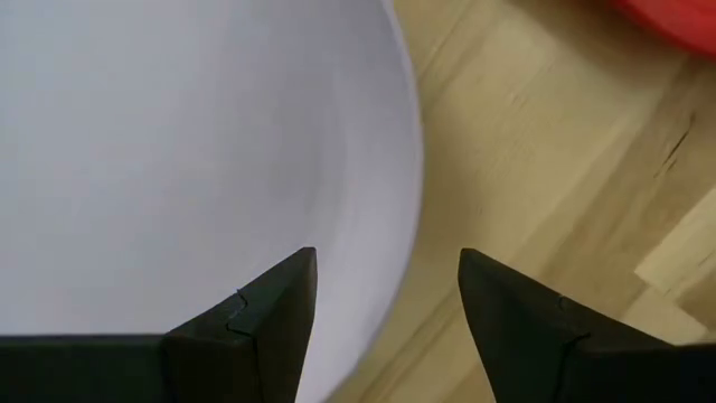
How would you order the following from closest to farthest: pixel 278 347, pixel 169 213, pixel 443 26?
pixel 278 347 < pixel 443 26 < pixel 169 213

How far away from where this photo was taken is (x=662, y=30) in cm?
11.6

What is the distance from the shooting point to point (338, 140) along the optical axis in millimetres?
148

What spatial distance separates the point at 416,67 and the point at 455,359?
0.416 ft

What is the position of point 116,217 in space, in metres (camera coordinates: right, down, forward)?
(-0.108, 0.005, 0.160)

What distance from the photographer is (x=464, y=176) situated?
148 millimetres

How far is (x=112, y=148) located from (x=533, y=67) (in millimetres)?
176

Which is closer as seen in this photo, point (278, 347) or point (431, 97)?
point (278, 347)

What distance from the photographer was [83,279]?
0.17 meters

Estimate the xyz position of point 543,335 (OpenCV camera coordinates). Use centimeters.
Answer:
(3.4, 2.4, 6.6)

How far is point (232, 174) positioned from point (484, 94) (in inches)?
4.25

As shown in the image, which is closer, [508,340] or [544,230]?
[508,340]

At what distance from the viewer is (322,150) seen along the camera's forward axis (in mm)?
149

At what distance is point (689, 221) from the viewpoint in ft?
0.48

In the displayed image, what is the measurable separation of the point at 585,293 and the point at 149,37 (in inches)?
8.28

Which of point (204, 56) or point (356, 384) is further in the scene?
point (356, 384)

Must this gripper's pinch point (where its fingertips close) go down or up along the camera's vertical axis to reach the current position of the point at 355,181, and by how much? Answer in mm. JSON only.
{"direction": "up", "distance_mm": 29}

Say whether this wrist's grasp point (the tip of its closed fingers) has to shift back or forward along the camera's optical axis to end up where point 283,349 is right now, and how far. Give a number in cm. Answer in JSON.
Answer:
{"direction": "back", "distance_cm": 3.5}

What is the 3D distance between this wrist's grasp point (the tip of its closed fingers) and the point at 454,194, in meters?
0.06

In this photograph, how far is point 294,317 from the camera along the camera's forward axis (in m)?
0.08

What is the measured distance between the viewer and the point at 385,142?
0.470ft

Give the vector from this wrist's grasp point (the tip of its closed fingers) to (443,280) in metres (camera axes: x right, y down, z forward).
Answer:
(0.026, 0.013, 0.047)

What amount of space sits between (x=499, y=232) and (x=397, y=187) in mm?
49

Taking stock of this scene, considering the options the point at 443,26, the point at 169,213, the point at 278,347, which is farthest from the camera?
the point at 169,213

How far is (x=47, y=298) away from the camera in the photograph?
0.17m

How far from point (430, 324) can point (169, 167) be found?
132 mm

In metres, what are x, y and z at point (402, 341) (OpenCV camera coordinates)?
(0.019, 0.061, 0.162)
